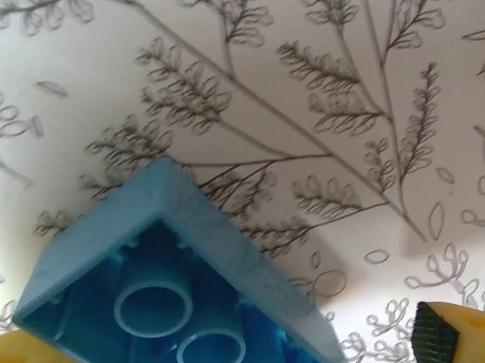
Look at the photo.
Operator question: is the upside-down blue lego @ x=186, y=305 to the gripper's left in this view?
yes
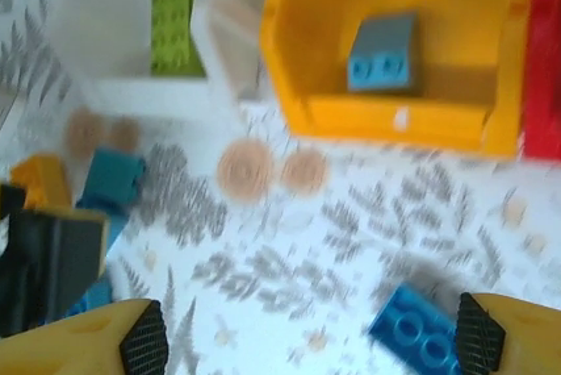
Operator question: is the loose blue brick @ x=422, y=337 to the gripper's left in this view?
no
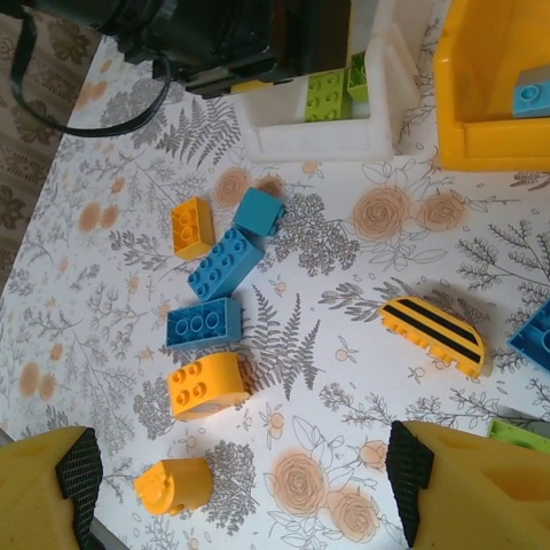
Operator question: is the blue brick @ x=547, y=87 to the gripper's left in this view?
no
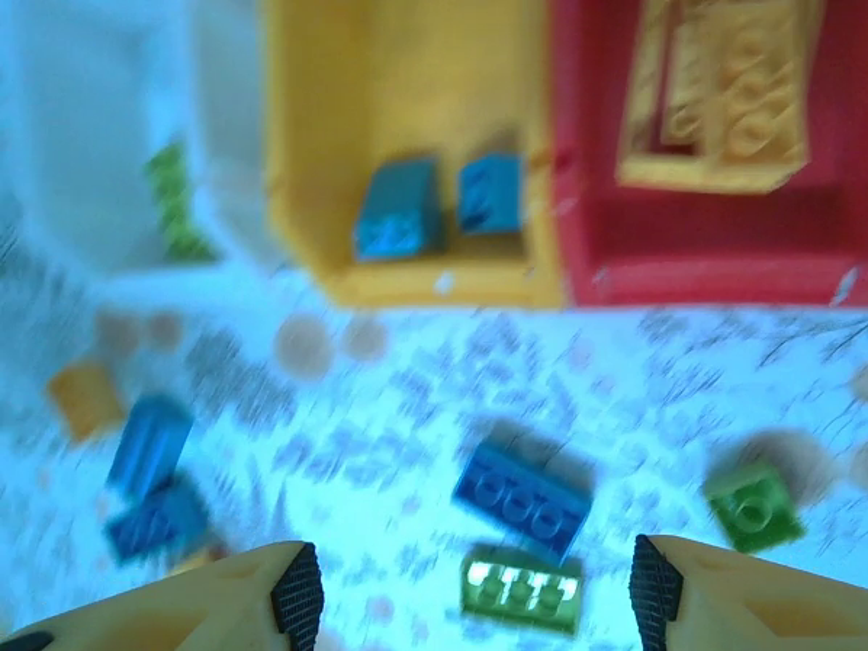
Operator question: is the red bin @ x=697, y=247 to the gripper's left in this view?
no
